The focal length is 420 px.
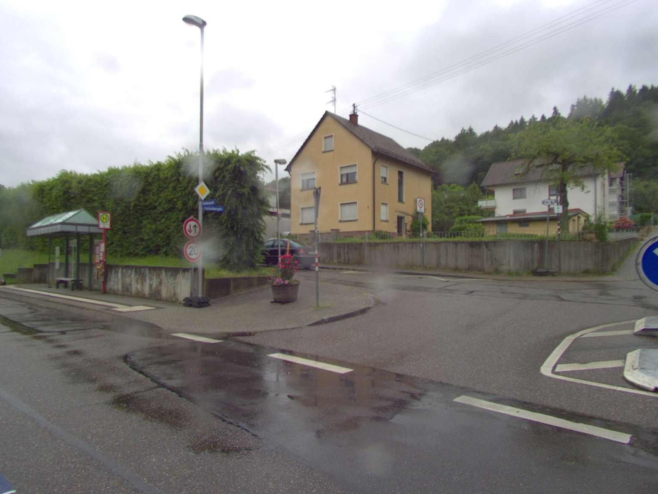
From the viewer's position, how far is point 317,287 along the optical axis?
13575 mm

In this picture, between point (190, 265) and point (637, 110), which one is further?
point (190, 265)

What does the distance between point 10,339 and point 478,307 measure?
9646mm

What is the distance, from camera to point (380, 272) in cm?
1909

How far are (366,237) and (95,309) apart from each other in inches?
674

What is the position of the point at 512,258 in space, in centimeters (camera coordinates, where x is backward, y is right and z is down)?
(-1718, 727, 44)

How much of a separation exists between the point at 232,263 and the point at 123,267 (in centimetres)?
407

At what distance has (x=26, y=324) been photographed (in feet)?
30.9

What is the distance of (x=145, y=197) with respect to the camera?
57.8 ft

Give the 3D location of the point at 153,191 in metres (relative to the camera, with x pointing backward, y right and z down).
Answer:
(-16.82, -7.08, -2.18)

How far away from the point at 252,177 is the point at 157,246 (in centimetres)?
619

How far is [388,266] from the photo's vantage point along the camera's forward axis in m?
20.6

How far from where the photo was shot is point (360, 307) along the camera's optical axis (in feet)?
33.3

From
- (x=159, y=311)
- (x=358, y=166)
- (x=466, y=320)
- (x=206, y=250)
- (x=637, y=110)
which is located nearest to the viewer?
(x=637, y=110)

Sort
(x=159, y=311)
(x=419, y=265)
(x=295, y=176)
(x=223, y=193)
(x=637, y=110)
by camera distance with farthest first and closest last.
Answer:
(x=295, y=176) → (x=419, y=265) → (x=223, y=193) → (x=159, y=311) → (x=637, y=110)

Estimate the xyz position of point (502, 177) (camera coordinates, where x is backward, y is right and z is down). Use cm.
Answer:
(-5910, 2371, -924)

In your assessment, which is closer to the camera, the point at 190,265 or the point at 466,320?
the point at 466,320

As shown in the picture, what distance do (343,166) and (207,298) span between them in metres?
22.1

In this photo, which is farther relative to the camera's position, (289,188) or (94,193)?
(289,188)

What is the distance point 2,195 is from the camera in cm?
2964

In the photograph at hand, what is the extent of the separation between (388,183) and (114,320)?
81.7 ft

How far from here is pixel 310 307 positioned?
10661 mm

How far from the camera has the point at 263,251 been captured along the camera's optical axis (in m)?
15.0
